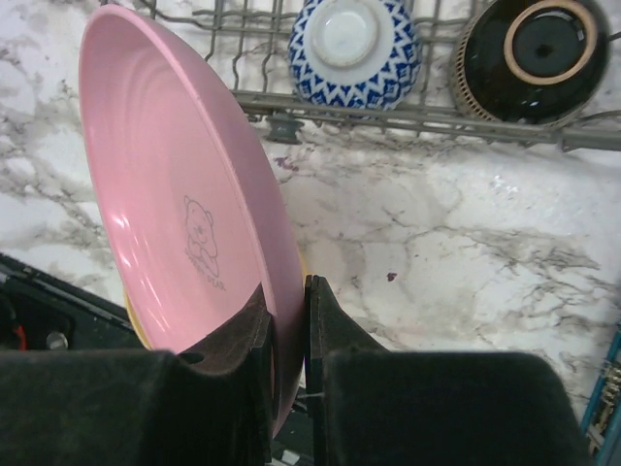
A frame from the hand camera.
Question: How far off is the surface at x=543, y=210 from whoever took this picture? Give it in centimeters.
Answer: 32.1 cm.

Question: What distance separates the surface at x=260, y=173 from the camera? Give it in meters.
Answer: It's 0.106 m away.

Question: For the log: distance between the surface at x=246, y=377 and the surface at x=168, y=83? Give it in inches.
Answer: Roughly 5.5 in.

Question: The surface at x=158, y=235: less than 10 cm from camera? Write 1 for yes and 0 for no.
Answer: 0

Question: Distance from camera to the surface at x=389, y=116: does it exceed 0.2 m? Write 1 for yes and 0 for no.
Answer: 1

